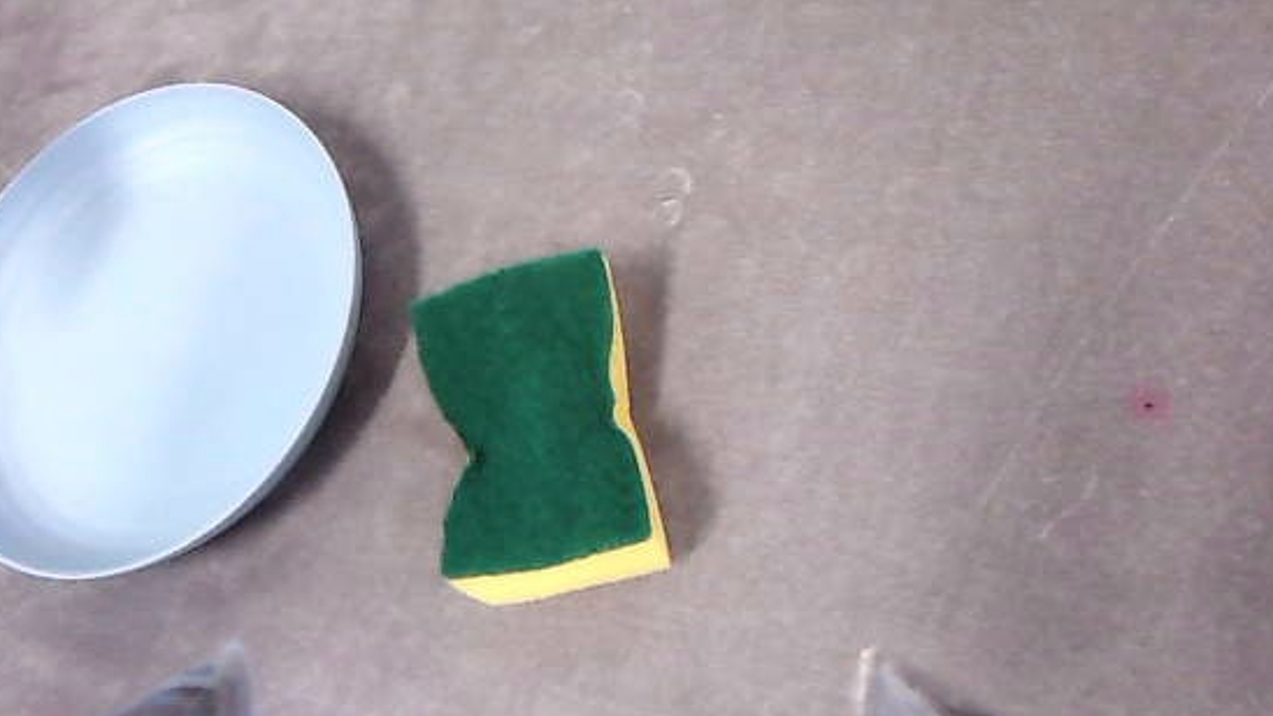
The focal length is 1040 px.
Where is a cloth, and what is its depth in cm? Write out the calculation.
Pixel: (537, 421)
Opposite edges: (495, 270), (562, 593)
Apparent size = √((562 − 495)² + (593 − 270)²) = 330 px
Real size ≈ 10.6 cm
Depth = focal length × real size / apparent size = 1040 × 10.6 / 330 = 33.4 cm
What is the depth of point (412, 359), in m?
0.382
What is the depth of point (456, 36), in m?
0.416
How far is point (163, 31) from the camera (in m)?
0.476
